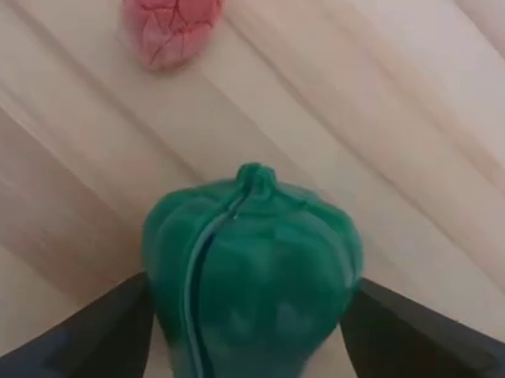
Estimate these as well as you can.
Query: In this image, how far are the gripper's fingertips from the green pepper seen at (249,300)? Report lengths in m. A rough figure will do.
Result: Looks like 0.03 metres.
